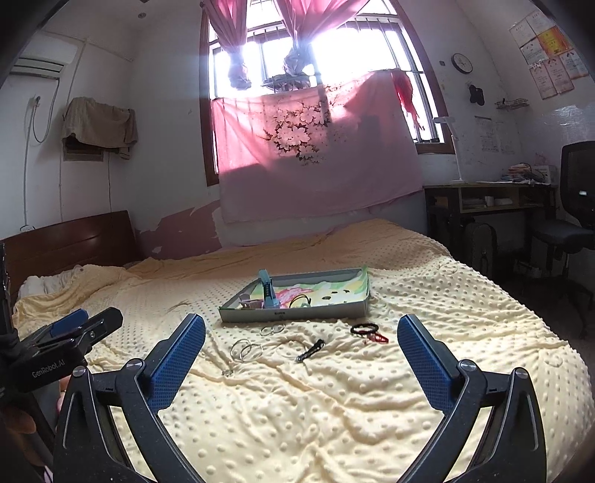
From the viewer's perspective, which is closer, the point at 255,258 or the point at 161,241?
the point at 255,258

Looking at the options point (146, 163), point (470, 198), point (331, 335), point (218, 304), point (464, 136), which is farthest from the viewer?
point (146, 163)

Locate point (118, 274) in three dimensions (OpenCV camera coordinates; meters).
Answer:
(-1.044, 0.134, 1.014)

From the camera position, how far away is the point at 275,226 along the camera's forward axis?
1500 millimetres

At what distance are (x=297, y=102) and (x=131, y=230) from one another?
5.562 feet

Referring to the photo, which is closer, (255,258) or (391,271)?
(391,271)

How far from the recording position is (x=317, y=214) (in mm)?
1426

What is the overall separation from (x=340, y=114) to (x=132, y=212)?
6.141 feet

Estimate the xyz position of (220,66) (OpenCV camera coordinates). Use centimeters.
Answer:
(-63.2, -148.7, 131.6)

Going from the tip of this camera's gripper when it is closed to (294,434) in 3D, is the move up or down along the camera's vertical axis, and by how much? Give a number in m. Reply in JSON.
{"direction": "down", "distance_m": 0.168}

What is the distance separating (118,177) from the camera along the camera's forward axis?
4.778ft

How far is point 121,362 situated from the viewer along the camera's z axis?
0.329 meters

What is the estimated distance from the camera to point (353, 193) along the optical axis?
4.461ft

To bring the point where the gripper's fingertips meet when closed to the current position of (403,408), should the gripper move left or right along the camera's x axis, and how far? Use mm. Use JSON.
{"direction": "right", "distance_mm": 122}

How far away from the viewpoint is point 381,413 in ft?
0.679

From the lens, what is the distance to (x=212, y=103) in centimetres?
137.7

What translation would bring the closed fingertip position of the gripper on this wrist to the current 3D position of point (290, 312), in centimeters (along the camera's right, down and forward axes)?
(-1.9, 9.1, 33.5)

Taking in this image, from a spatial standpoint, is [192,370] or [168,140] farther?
[168,140]

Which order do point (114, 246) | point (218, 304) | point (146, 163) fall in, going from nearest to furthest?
point (218, 304) < point (114, 246) < point (146, 163)

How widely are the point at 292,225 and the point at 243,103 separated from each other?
974 millimetres

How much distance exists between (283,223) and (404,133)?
1.005 metres

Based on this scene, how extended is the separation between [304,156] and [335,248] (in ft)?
2.125

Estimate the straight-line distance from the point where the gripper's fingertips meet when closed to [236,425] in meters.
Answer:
0.191

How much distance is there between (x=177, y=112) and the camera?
1.391m

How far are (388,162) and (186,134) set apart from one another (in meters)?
1.462

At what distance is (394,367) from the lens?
0.266 metres

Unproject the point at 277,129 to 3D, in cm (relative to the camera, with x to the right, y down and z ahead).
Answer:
(-14.0, -80.5, 136.7)
